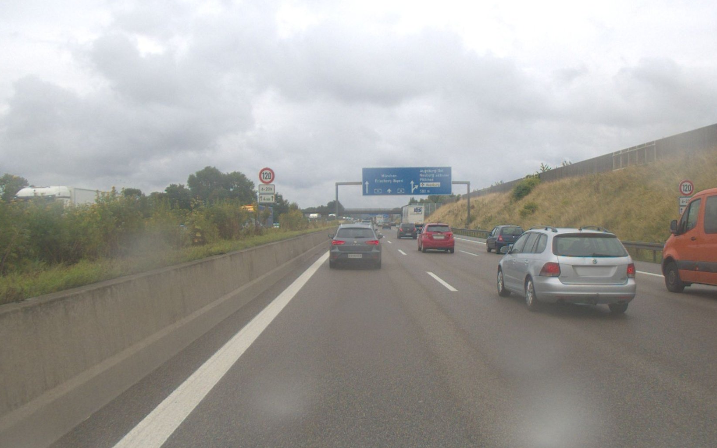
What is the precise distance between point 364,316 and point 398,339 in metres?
2.28

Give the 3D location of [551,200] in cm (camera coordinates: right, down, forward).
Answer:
(2130, -240, 7746)

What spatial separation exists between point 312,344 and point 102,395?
137 inches

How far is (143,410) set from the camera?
18.8 ft

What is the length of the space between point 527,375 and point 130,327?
3.93 metres

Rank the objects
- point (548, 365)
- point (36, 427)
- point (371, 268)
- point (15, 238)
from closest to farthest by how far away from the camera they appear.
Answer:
point (36, 427)
point (548, 365)
point (15, 238)
point (371, 268)

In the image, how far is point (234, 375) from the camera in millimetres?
7134

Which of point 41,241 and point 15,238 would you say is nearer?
point 15,238

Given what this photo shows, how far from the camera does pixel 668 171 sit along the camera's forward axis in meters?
52.4

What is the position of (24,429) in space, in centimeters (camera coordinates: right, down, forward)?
(-206, 121, 442)

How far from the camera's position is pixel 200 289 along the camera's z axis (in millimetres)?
9745

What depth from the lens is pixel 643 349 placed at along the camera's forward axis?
345 inches

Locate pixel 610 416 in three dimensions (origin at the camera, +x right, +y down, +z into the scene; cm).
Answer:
(203, 148, 567)

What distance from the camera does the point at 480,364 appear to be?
779 centimetres

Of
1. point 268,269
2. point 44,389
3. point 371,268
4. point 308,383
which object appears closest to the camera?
point 44,389

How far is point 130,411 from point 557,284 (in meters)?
7.28

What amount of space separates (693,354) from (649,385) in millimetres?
2217

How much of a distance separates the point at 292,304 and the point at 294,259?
30.9 feet

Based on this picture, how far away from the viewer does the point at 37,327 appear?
4863 mm

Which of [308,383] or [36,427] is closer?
[36,427]

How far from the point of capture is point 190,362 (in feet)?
25.2

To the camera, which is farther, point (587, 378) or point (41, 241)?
point (41, 241)

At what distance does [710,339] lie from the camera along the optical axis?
31.2ft
